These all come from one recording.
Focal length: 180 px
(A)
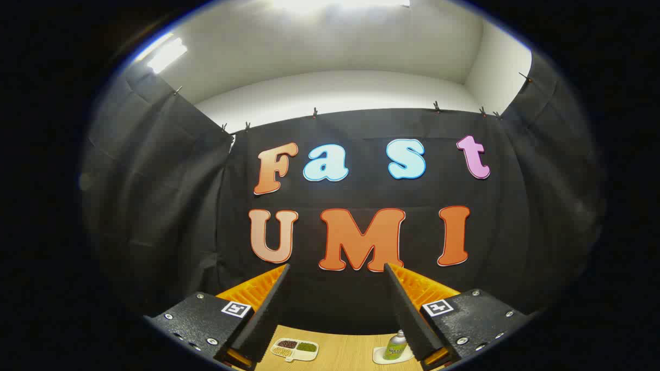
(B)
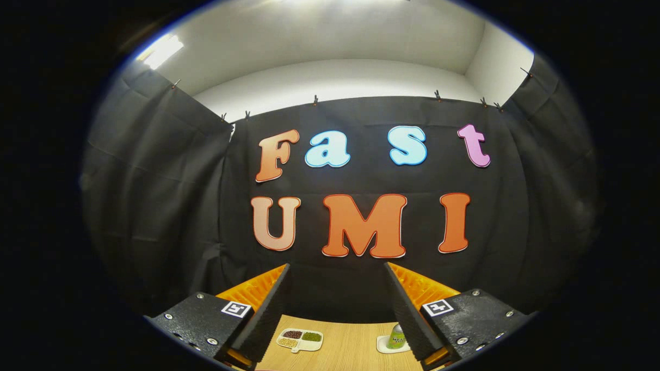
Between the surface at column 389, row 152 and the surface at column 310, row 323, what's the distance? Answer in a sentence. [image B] Taking depth into account, the surface at column 389, row 152 and the surface at column 310, row 323 are 95.8 cm apart.
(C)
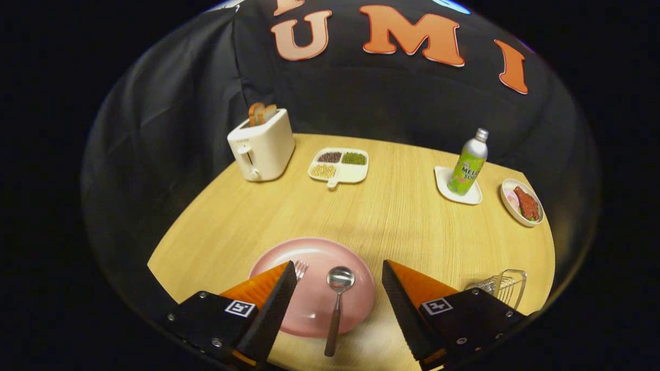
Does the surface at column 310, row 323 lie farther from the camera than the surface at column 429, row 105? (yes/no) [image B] No
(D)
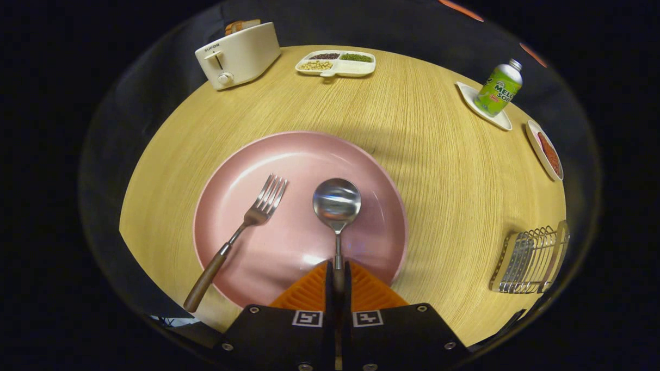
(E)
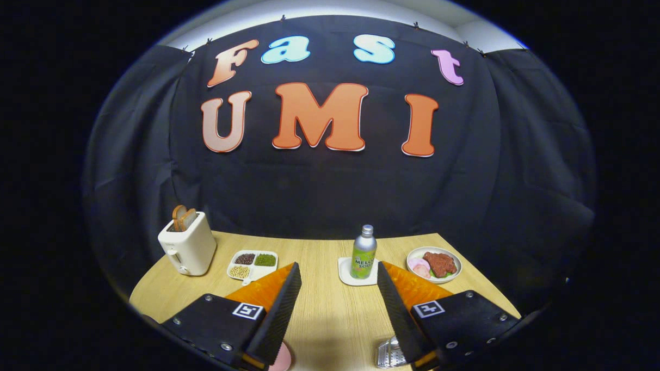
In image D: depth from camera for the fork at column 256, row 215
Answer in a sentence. The fork at column 256, row 215 lies at roughly 16.6 cm from the camera.
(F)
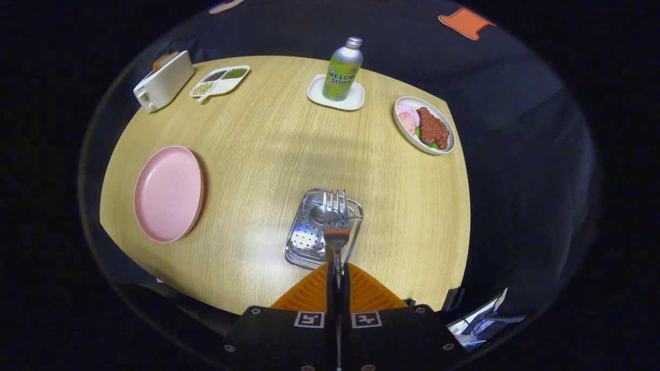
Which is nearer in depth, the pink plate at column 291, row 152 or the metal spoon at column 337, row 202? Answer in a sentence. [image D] From the camera's viewpoint, the closer of the pink plate at column 291, row 152 and the metal spoon at column 337, row 202 is the metal spoon.
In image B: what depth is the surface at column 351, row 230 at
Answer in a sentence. From the lens, the surface at column 351, row 230 is about 71.2 cm away.
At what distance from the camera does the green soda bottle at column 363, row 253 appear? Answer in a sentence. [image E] The distance between the lens and the green soda bottle at column 363, row 253 is 39.7 cm.
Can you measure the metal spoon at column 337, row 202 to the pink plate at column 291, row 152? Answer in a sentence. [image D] The distance separating the metal spoon at column 337, row 202 and the pink plate at column 291, row 152 is roughly 8.6 cm.
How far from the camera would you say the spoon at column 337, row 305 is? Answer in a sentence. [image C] The spoon at column 337, row 305 appears at a camera distance of 20.6 cm.
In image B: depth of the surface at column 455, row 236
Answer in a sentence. The surface at column 455, row 236 sits 58.5 cm from the camera.
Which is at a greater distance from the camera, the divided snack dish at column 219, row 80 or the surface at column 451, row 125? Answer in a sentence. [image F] Of the divided snack dish at column 219, row 80 and the surface at column 451, row 125, the one sitting further away is the surface at column 451, row 125.
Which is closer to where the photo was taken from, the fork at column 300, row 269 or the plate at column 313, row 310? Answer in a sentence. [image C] In the comparison between the fork at column 300, row 269 and the plate at column 313, row 310, the closer to the camera is the plate.
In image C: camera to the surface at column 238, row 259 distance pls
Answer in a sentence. Along the camera's viewing axis, the surface at column 238, row 259 is 28.9 cm out.
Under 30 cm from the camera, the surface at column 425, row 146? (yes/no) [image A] No
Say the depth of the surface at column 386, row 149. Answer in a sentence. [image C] The surface at column 386, row 149 is at a depth of 57.1 cm.
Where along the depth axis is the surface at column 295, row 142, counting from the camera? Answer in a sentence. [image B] The surface at column 295, row 142 has a depth from the camera of 91.5 cm.
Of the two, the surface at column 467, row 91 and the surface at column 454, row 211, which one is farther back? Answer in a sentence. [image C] Comparing the surface at column 467, row 91 with the surface at column 454, row 211, the object at greater depth is the surface at column 467, row 91.
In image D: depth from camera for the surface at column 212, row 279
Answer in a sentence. Relative to the camera, the surface at column 212, row 279 sits at a depth of 11.8 cm.
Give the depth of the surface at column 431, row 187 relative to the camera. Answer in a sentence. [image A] From where the picture was taken, the surface at column 431, row 187 is about 67.1 cm away.
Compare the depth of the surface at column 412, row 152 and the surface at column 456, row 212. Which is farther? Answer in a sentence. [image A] Ranking the surface at column 412, row 152 and the surface at column 456, row 212 by depth, the farther comes out as the surface at column 412, row 152.
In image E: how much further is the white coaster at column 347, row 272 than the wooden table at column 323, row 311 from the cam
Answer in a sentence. The distance from the camera to the white coaster at column 347, row 272 exceeds that to the wooden table at column 323, row 311 by 14.6 cm.
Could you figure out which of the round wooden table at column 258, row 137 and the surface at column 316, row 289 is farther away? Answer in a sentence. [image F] Checking the round wooden table at column 258, row 137 against the surface at column 316, row 289, the farther from the camera turns out to be the round wooden table at column 258, row 137.
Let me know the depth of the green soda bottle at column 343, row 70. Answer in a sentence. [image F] The estimated depth of the green soda bottle at column 343, row 70 from the camera is 26.8 cm.
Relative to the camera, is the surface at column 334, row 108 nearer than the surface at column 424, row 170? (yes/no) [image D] No
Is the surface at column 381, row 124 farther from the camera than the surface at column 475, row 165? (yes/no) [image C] Yes
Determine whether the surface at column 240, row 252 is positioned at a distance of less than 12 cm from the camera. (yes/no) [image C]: No
